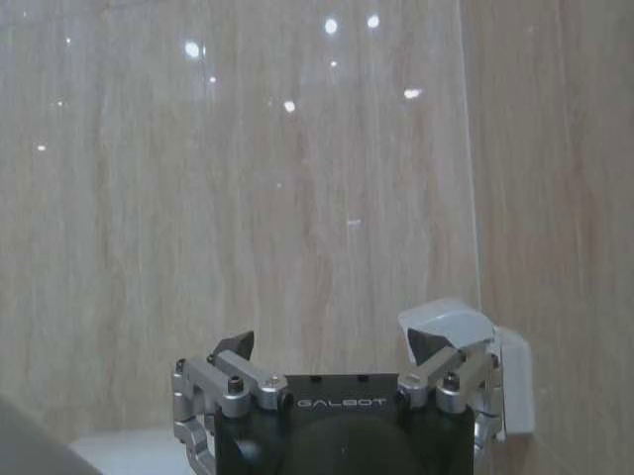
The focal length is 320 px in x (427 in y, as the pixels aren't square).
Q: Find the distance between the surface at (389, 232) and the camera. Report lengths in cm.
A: 55.5 centimeters
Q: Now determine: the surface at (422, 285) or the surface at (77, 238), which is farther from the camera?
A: The surface at (77, 238)
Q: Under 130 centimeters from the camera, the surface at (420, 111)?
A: Yes
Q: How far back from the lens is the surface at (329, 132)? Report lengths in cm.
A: 58.4 centimeters
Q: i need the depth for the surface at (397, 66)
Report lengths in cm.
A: 57.6 centimeters
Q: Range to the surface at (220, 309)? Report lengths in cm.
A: 58.6 centimeters
